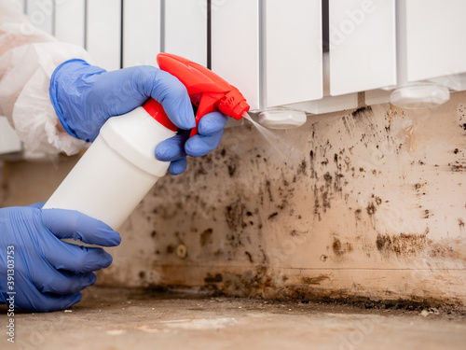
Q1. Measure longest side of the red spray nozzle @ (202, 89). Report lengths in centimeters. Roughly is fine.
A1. 10 cm

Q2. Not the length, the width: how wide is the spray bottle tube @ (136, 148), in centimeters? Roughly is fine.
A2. 8 cm

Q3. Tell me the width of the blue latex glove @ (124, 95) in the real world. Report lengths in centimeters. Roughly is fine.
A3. 9 cm

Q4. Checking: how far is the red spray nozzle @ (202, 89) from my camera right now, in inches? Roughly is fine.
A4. 26 in

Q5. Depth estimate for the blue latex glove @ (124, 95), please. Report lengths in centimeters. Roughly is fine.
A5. 69 cm

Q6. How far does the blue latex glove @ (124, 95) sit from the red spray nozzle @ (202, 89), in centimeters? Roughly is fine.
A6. 8 cm

